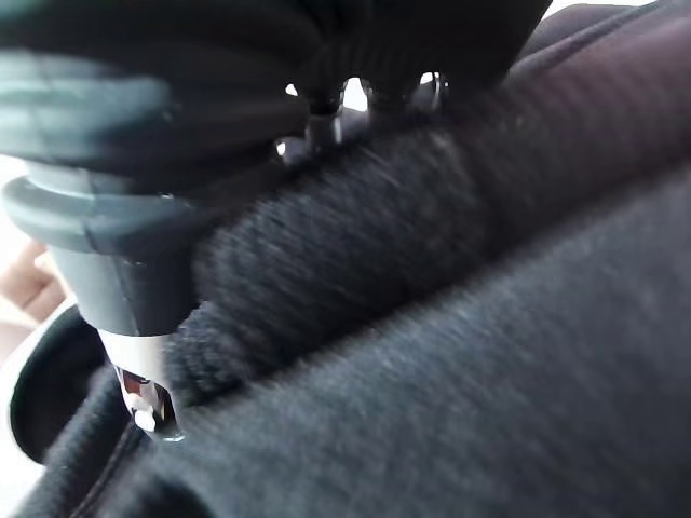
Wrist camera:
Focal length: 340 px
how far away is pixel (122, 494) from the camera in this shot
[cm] It's about 7.0 centimeters away.
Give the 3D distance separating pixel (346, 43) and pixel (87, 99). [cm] About 5.5 centimeters.
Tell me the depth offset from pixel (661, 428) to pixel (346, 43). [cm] Around 2.3 centimeters deeper.
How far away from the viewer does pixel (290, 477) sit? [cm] It's roughly 5.8 centimeters from the lens.
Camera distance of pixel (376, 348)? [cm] Estimated at 6.2 centimeters.
